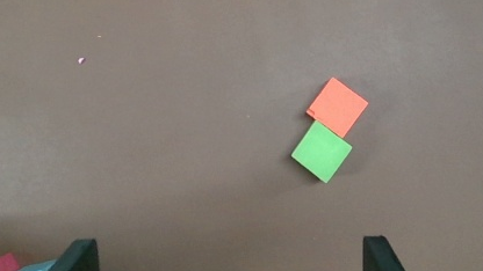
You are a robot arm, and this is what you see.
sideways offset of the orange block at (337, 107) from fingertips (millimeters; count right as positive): 115
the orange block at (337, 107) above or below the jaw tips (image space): above
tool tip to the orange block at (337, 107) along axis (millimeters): 429
